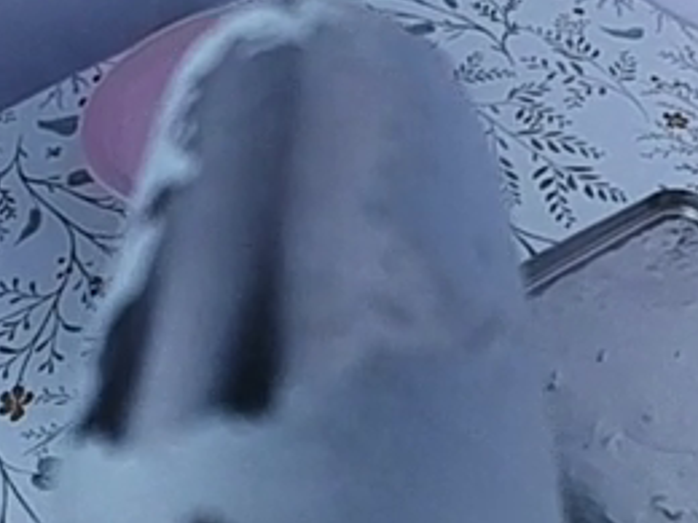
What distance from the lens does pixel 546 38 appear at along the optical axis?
1.803ft

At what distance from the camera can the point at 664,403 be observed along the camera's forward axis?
357 mm

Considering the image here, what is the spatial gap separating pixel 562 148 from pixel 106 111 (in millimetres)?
261

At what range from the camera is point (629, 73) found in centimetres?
51.6

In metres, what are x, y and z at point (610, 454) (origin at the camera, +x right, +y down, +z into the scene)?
(0.102, 0.077, 0.345)

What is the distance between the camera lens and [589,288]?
1.330 feet

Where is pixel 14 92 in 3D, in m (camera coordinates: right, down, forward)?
(-0.244, -0.121, 0.629)

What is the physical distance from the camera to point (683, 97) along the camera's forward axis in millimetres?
495

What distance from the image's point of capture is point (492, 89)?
51.9 centimetres

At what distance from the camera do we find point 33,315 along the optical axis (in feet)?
1.436

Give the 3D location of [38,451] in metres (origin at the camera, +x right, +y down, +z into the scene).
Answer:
(-0.135, 0.083, 0.379)

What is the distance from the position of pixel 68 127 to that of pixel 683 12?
39.8 cm

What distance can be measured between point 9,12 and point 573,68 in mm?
382

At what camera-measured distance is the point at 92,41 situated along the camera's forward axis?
64.6 centimetres

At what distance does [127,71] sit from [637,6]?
0.331m

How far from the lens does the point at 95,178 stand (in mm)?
473
